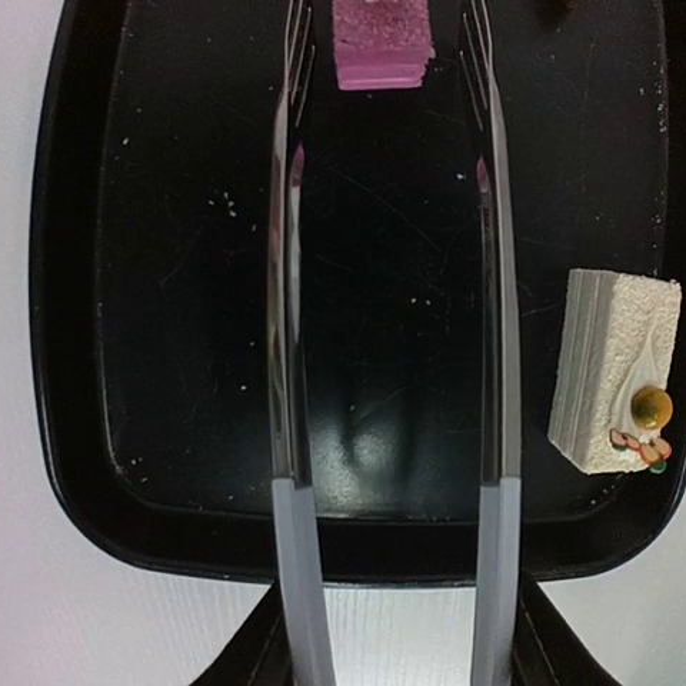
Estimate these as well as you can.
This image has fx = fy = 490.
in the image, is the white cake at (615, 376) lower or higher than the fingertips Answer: In the image, the white cake at (615, 376) appears higher than the fingertips.
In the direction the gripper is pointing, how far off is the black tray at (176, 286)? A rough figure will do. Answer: It's 9 cm.
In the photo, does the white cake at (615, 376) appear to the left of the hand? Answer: no
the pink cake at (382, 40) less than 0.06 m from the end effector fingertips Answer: no
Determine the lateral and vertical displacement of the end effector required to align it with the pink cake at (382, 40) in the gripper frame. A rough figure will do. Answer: It's 1 cm left and 11 cm up in the gripper's frame.
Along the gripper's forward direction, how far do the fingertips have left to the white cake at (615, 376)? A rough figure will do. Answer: Close to 6 cm.
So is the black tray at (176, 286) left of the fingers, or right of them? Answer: My answer: left.
